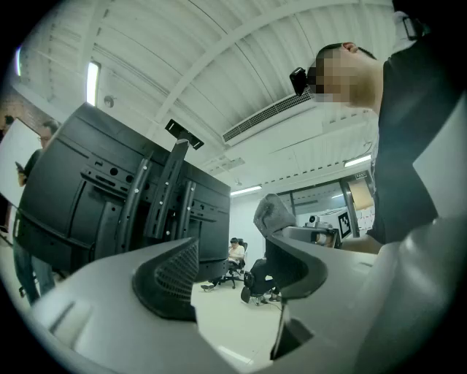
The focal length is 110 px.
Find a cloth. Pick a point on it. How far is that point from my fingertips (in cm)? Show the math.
Where the fingertips would meet: pixel (240, 235), depth: about 11.0 cm
Cloth: pixel (273, 216), depth: about 20.0 cm
Forward = object depth - fingertip depth = 20.0 - 11.0 = 9.0 cm
Right of the fingertips: about 6.9 cm
Down from the fingertips: about 0.7 cm
Total distance = sqrt(forward^2 + right^2 + down^2) = sqrt(9.0^2 + 6.9^2 + 0.7^2) = 11.4 cm
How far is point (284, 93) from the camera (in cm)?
118.5
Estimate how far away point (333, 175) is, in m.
2.64
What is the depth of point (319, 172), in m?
2.77
